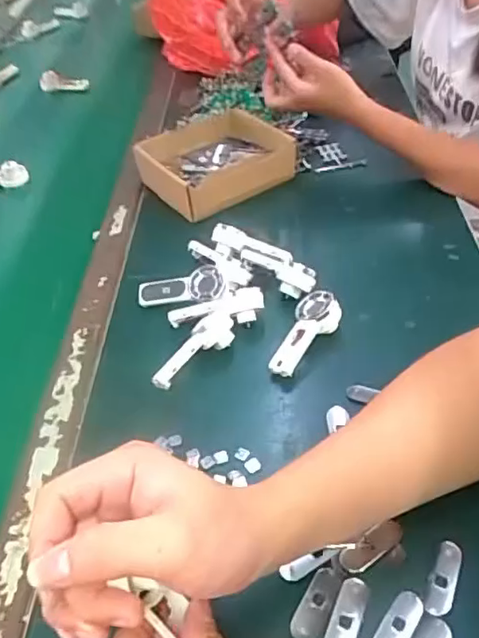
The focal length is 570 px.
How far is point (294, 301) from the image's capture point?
57.1 centimetres

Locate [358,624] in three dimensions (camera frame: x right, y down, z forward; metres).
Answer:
(0.076, 0.194, 0.359)

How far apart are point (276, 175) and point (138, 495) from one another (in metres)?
0.525

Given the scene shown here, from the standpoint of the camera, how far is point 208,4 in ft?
3.018

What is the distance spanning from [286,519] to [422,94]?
801 millimetres

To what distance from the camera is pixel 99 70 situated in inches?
51.23

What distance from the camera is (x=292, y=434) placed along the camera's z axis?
468 mm

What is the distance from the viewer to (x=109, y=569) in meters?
0.257

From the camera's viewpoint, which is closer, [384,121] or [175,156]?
[384,121]

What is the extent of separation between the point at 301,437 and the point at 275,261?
20.4 centimetres

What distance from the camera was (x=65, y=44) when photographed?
1246mm

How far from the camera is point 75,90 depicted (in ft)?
3.262

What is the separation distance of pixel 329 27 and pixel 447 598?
880 millimetres

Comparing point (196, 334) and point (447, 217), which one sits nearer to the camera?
point (196, 334)

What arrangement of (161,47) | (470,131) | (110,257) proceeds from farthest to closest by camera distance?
(161,47) → (470,131) → (110,257)

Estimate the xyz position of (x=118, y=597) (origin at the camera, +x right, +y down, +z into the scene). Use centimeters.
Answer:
(-6.0, 13.8, 28.2)

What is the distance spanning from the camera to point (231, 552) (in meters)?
0.288

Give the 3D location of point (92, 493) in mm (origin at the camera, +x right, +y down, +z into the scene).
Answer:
(-74, 88, 289)

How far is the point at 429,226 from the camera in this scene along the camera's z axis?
66.2 centimetres

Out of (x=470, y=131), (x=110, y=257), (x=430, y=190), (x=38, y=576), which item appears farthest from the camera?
(x=470, y=131)

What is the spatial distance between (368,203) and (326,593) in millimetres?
484

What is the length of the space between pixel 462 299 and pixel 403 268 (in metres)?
0.070

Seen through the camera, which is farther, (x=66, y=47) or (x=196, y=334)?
(x=66, y=47)
